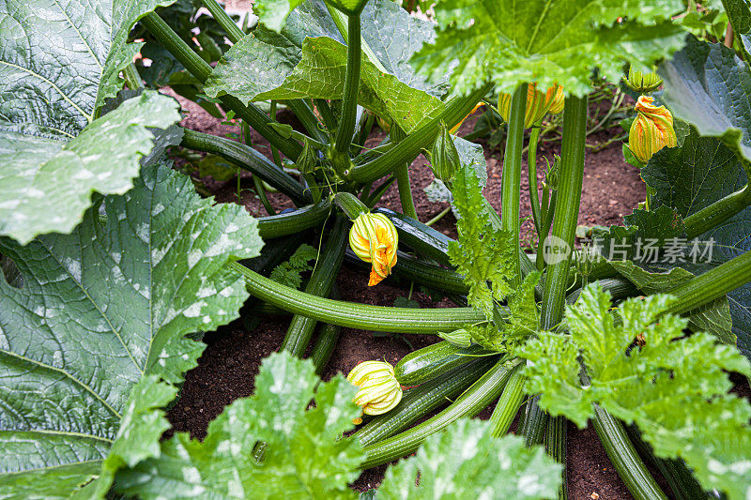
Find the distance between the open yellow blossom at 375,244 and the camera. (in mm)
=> About 1002 millimeters from the camera.
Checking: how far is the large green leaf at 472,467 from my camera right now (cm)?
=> I'd say 67.8 centimeters.
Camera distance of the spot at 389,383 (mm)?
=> That's 958 millimeters.
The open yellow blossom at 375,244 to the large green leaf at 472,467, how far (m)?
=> 0.382 meters or so.
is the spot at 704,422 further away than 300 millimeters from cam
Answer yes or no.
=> yes
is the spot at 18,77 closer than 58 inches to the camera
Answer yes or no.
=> yes
